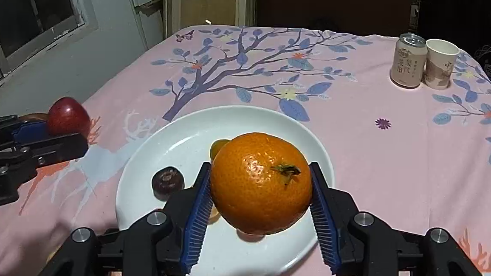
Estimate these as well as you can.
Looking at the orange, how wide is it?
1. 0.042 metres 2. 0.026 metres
1
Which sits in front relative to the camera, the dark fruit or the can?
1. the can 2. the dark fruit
2
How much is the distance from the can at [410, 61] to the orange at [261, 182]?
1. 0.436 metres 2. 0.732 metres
1
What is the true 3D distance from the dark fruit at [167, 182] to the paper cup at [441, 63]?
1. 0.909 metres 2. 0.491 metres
2
